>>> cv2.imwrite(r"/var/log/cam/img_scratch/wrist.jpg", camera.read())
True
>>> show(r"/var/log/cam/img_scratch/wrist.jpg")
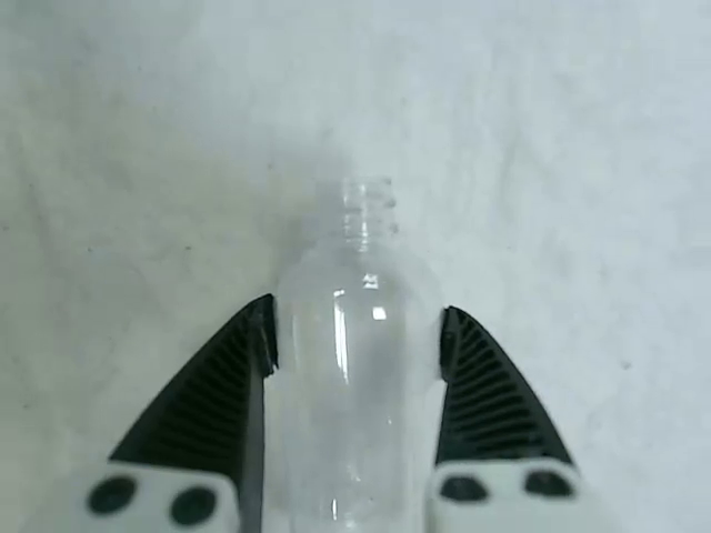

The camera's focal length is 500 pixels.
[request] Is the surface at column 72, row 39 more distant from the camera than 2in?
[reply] yes
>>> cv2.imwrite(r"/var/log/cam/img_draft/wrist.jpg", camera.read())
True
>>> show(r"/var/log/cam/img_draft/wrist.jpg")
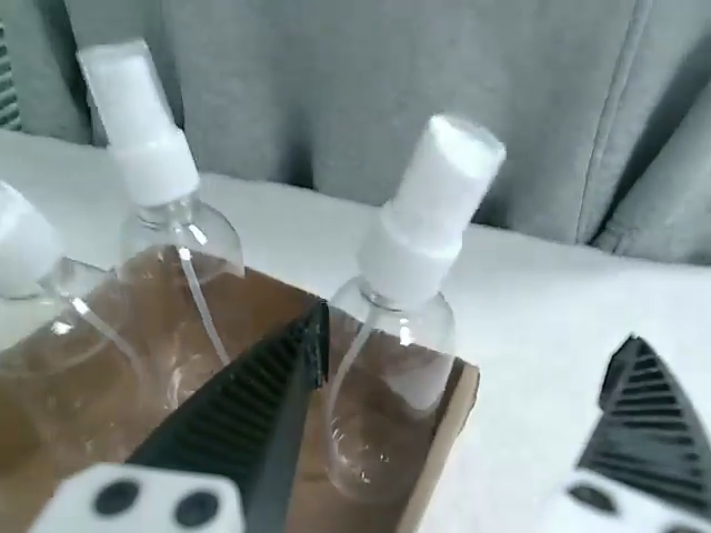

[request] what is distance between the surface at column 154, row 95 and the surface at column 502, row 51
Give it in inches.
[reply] 7.1
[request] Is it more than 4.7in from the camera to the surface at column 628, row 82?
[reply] yes
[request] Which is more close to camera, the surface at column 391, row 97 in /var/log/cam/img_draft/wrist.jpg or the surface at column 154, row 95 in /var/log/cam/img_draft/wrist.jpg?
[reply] surface at column 154, row 95 in /var/log/cam/img_draft/wrist.jpg
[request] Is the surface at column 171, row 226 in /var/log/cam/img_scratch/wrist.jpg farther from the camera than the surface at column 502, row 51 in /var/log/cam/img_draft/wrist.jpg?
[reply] no
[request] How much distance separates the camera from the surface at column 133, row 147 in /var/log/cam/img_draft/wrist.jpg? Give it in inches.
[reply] 5.6
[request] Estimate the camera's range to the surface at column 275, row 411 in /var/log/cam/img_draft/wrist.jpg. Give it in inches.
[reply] 3.8
